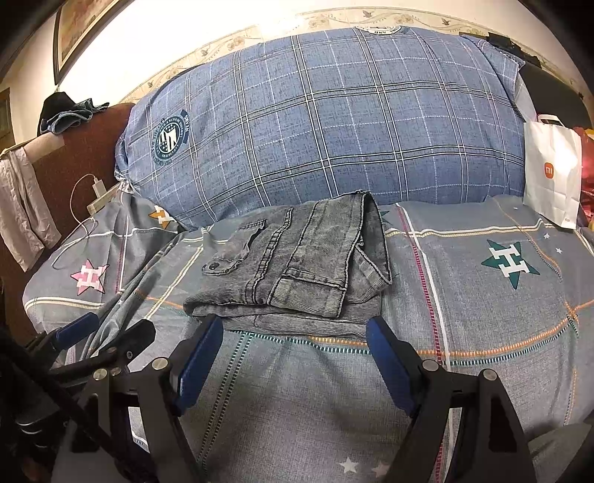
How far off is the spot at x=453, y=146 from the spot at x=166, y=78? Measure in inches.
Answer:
41.4 inches.
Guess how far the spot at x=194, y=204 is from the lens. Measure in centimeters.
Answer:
56.1 centimeters.
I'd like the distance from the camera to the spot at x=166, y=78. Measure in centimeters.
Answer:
62.5 centimeters.
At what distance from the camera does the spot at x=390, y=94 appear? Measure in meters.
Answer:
0.373 meters.
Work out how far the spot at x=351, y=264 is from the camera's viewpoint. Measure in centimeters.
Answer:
25.2 centimeters.
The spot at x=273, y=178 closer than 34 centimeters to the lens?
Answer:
No.
